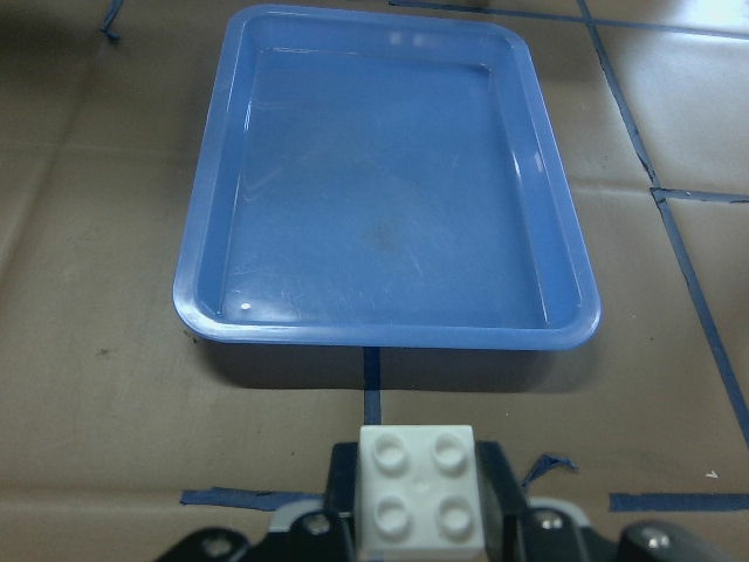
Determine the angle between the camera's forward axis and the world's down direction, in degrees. About 33 degrees.
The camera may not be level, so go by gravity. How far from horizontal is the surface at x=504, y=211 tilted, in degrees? About 1 degree.
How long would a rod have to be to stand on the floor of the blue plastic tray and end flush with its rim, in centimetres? About 3.2 centimetres.
